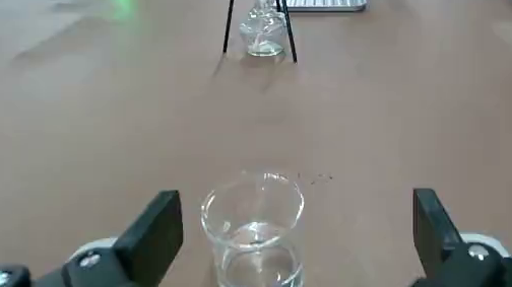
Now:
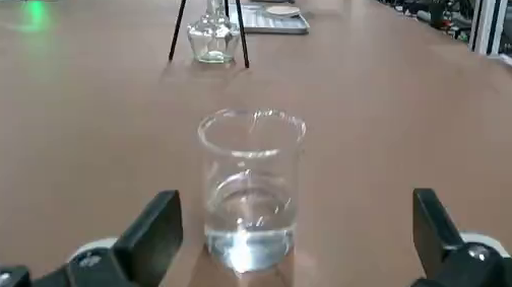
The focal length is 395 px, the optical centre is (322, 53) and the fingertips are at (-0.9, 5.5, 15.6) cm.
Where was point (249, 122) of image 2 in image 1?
[258, 184]
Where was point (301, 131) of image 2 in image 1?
[301, 201]
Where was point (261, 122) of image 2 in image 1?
[269, 185]
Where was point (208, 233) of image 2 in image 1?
[218, 278]
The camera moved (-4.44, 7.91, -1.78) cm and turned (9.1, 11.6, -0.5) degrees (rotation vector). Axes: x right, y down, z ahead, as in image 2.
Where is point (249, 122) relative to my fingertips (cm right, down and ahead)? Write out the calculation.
Match in image 1: (258, 184)
Lens distortion: small
Corrected for the turn = (258, 184) rotated by (-9.1, -11.6, 0.5) degrees = (162, 268)
Disparity in y = 268 − 122 = 146 px
Pixels from centre = 268 − 53 = 215 px
Depth = (focal length × move down − pixels from centre × move ahead) ÷ disparity = (395 × 7.91 − 215 × (-1.78)) ÷ 146 = (3124.45 − (-382.7)) ÷ 146 = 3507.15 ÷ 146 = 24.0 cm
Right of the camera = (x − centre x) × depth ÷ focal length = (249 − 322) × 24.0 ÷ 395 = -4.4 cm
Down from the camera = (y − centre y) × depth ÷ focal length = (122 − 53) × 24.0 ÷ 395 = 4.2 cm
From the fingertips = (right, down, depth) − fingertips = (-4.4, 4.2, 24.0) − (-0.9, 5.5, 15.6) = (-3.5, -1.3, 8.4) cm
Would closing now pinch that exact spot? no
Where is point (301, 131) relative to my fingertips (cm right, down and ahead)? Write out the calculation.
Match in image 1: (301, 201)
Lens distortion: small
Corrected for the turn = (301, 201) rotated by (-9.1, -11.6, 0.5) degrees = (212, 284)
Disparity in y = 284 − 131 = 153 px
Pixels from centre = 284 − 53 = 231 px
Depth = (focal length × move down − pixels from centre × move ahead) ÷ disparity = (395 × 7.91 − 231 × (-1.78)) ÷ 153 = (3124.45 − (-411.18)) ÷ 153 = 3535.63 ÷ 153 = 23.1 cm
Right of the camera = (x − centre x) × depth ÷ focal length = (301 − 322) × 23.1 ÷ 395 = -1.2 cm
Down from the camera = (y − centre y) × depth ÷ focal length = (131 − 53) × 23.1 ÷ 395 = 4.6 cm
From the fingertips = (right, down, depth) − fingertips = (-1.2, 4.6, 23.1) − (-0.9, 5.5, 15.6) = (-0.3, -0.9, 7.5) cm
Would closing now pinch that exact spot? no
